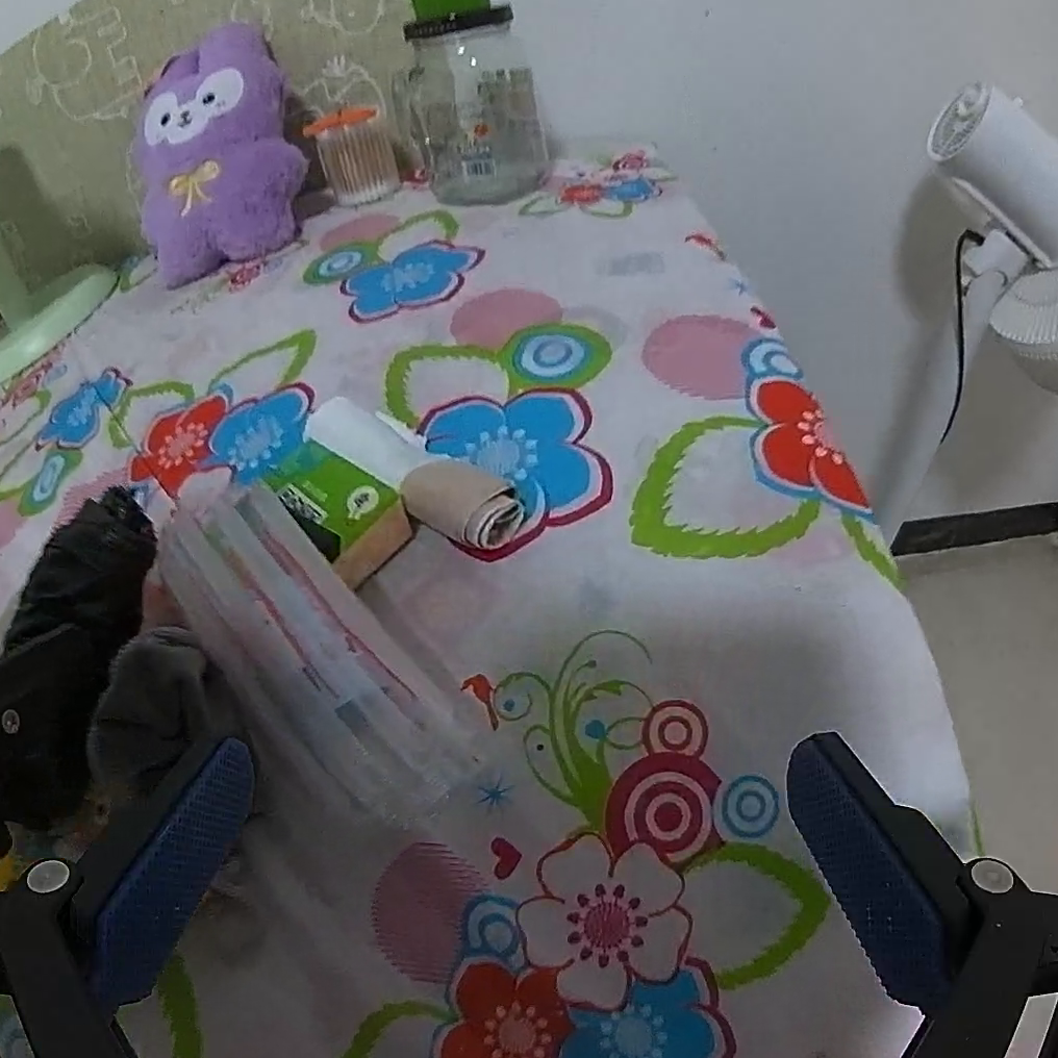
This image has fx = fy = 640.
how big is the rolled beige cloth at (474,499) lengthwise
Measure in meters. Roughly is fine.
Maybe 0.04 meters.
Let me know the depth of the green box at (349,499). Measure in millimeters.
About 196 millimeters from the camera.
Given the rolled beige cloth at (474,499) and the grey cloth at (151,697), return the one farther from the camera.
That would be the rolled beige cloth.
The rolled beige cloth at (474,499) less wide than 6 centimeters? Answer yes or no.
Yes.
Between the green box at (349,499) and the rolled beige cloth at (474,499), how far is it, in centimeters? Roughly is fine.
Approximately 4 centimeters.
